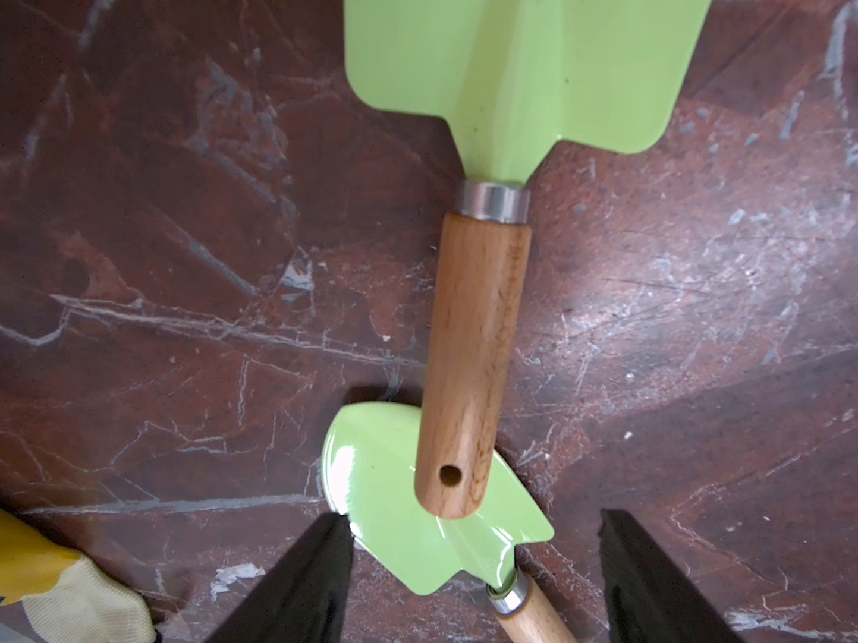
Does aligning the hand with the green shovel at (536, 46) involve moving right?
yes

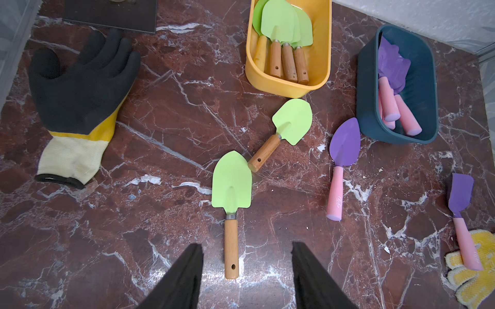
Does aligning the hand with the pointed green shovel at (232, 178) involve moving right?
no

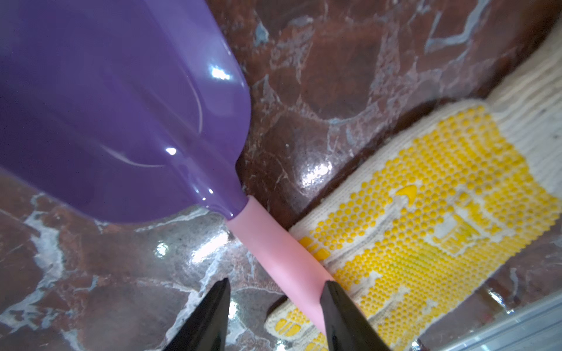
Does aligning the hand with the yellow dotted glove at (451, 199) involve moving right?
yes

